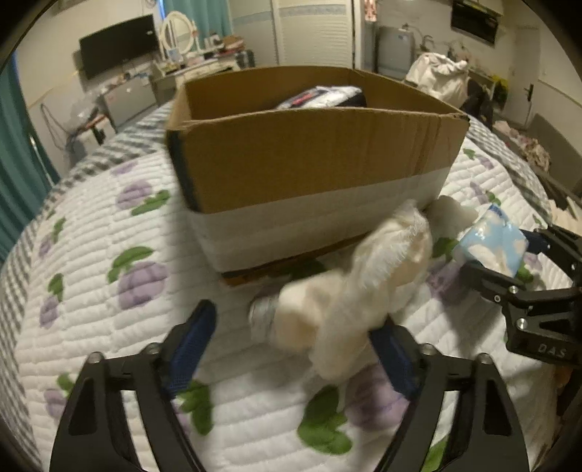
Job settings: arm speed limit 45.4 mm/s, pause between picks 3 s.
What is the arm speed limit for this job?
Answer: 45.4 mm/s
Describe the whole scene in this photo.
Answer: An open box sits on a bed with a floral cover, and a blurry cream-coloured item is between the gripper's dark fingers. Another black gripper reaches in from the right next to a light patterned item. Behind the bed is a room with a dark screen, a mirror and other household things.
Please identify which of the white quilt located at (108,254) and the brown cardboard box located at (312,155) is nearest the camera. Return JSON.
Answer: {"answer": "brown cardboard box"}
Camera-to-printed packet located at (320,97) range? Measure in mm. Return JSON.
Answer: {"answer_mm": 172}
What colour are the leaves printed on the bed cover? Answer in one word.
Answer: Green
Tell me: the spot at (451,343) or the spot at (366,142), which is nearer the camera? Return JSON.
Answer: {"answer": "spot at (366,142)"}
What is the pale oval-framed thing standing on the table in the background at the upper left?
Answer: It is a mirror.
